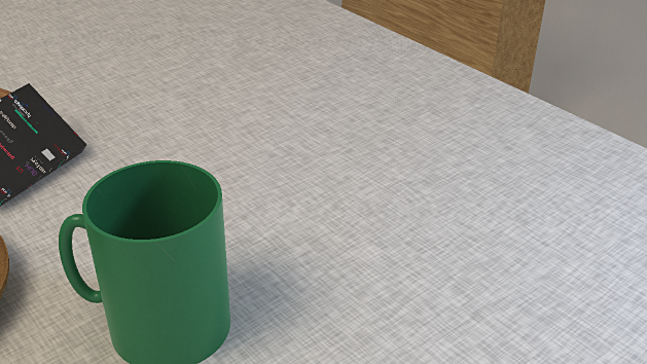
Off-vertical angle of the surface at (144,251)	0°
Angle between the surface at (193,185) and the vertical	0°
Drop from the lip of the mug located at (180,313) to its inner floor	12.7 cm
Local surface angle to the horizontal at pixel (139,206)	90°
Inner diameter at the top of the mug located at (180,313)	9.4 cm
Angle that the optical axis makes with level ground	35°
